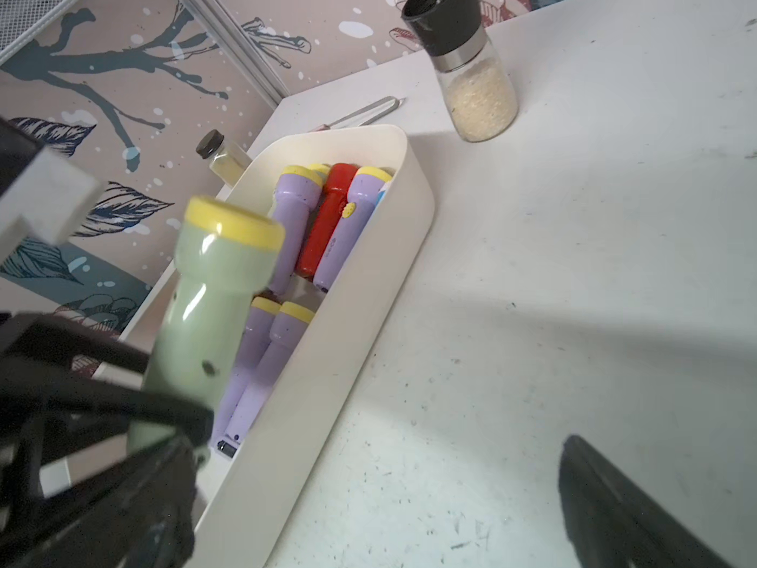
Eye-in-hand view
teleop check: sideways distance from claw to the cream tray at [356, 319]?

1.7 cm left.

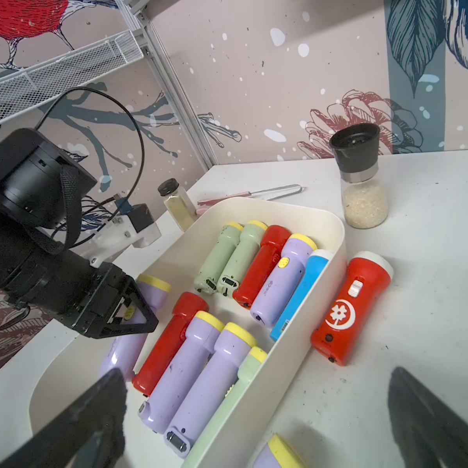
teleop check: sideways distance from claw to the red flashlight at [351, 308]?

9.7 cm right.

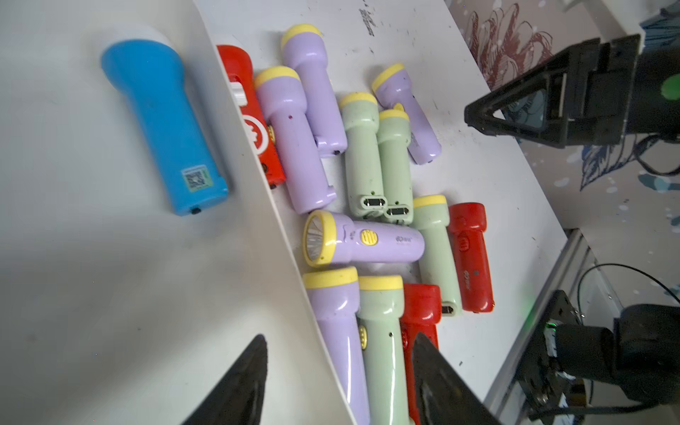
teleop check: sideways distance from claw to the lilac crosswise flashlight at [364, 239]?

2.2 cm right.

